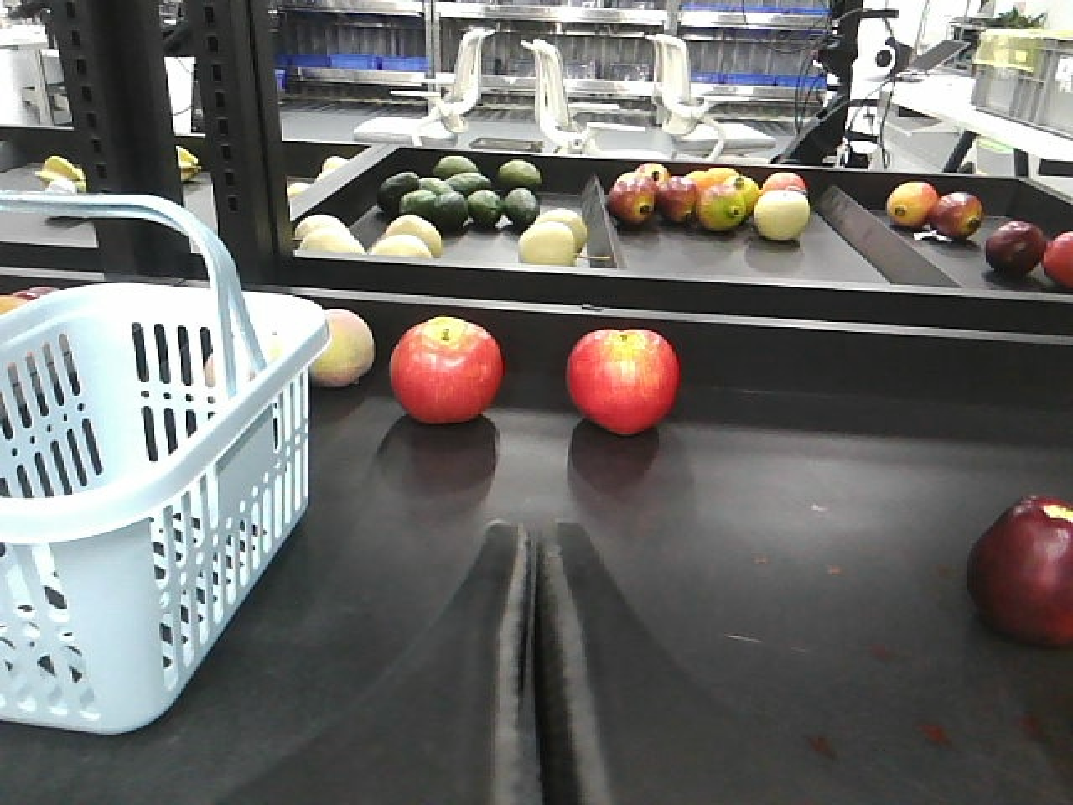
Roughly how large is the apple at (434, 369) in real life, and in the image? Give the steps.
Real size: about 9.8 cm
Edge pixels: (389, 369), (503, 369)
Apparent size = 503 - 389 = 114 px
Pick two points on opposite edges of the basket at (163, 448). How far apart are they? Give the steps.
Real size: about 25.3 cm
Edge pixels: (163, 200), (163, 711)
Apparent size = 711 - 200 = 511 px
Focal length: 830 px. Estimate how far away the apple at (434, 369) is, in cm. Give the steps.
Distance = focal length * real size / apparent size = 830 * 9.8 / 114 = 71.4 cm
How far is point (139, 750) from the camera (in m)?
0.412
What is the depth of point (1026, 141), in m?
1.952
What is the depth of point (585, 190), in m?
1.516
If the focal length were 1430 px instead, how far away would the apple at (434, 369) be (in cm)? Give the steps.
Distance = focal length * real size / apparent size = 1430 * 9.8 / 114 = 122.9 cm
